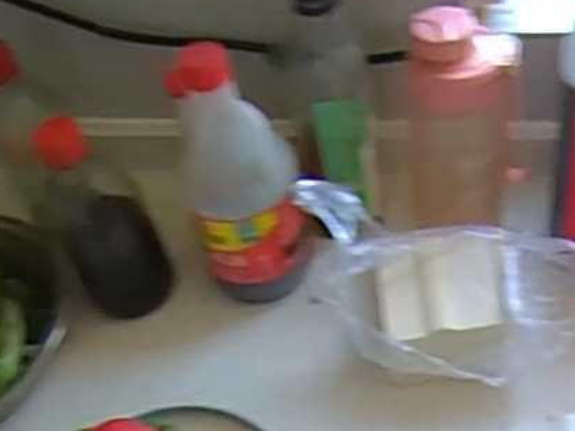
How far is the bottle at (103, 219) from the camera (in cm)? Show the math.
Edge pixels: (45, 120), (149, 314)
Real span ~ 16.5 cm
Span in pixels = sqrt((149 - 45)**2 + (314 - 120)**2) = 220 px
Focal length ~ 870 px
Distance from the camera = focal length * real span / span in pixels = 870 * 16.5 / 220 = 65.2 cm
